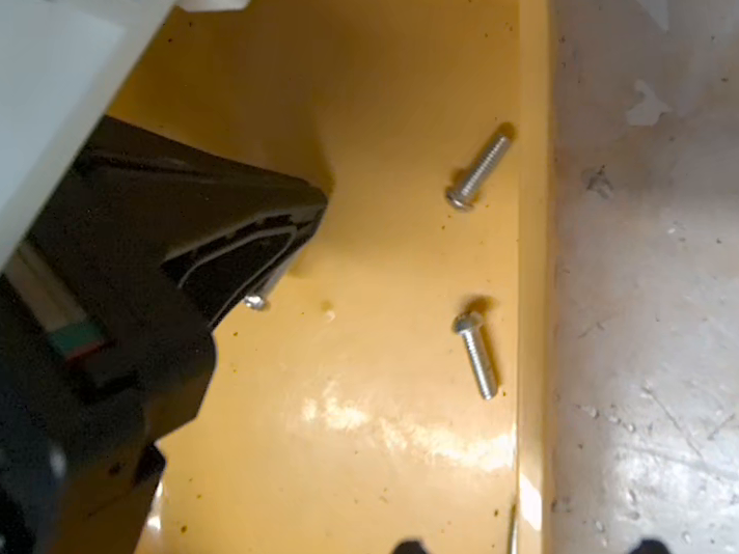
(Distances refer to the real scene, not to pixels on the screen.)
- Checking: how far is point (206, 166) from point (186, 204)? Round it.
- ~2 centimetres
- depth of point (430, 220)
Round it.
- ~20 centimetres
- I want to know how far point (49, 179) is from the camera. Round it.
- ~10 centimetres
